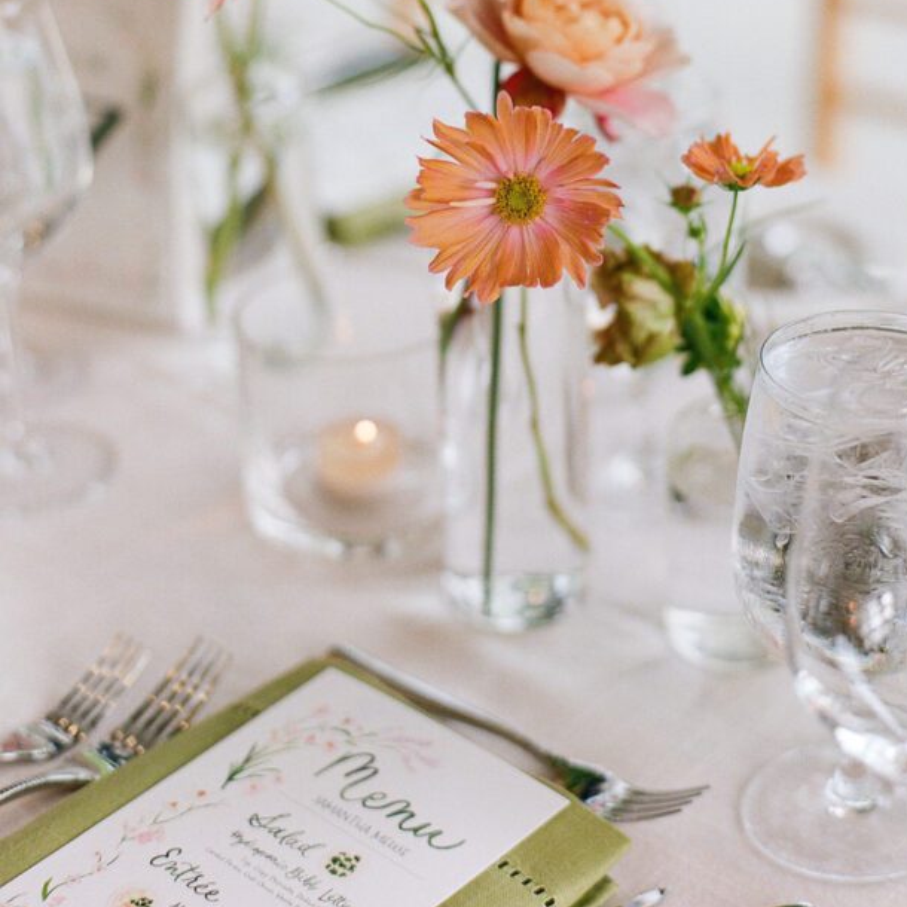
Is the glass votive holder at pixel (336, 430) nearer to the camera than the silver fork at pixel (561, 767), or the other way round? the silver fork
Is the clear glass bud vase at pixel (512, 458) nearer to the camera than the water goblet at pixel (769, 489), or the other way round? the water goblet
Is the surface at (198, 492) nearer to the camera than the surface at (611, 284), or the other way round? the surface at (611, 284)
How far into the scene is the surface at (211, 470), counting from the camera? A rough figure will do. 117 cm
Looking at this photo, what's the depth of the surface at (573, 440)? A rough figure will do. 106 cm
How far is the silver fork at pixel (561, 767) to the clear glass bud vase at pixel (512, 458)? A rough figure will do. 13 cm
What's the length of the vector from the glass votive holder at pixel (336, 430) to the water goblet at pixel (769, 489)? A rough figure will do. 30 cm
